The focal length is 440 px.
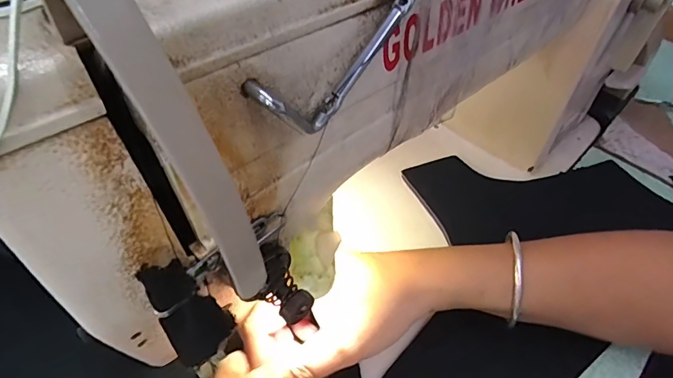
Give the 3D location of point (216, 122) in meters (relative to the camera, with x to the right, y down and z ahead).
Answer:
(-0.035, -0.019, 0.129)

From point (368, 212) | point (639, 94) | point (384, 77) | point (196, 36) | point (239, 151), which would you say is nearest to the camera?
point (196, 36)

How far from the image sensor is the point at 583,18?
0.276m

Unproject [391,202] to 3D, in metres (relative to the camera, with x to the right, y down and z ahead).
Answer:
(0.047, 0.011, 0.374)

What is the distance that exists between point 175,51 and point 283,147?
0.163 feet

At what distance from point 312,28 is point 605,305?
229 millimetres

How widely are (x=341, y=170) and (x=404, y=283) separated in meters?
0.096

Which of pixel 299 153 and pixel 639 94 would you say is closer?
pixel 299 153

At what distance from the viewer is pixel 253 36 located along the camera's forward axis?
12.4 centimetres

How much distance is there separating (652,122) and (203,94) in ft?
1.551

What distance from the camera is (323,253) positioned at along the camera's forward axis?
0.202 m

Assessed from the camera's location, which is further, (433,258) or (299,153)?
(433,258)

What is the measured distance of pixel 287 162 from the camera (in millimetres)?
157

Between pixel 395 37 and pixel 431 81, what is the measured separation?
0.037 m

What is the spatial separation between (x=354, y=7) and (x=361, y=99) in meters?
0.036

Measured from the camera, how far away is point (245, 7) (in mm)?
119

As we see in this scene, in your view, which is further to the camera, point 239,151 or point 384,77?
point 384,77

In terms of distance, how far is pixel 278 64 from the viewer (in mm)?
133

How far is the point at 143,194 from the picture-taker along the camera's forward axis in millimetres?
126

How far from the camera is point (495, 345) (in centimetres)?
29.4

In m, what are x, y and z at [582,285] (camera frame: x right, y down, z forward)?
(0.141, 0.055, 0.248)

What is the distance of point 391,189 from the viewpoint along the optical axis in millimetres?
381

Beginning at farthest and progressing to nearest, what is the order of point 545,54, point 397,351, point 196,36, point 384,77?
point 545,54, point 397,351, point 384,77, point 196,36
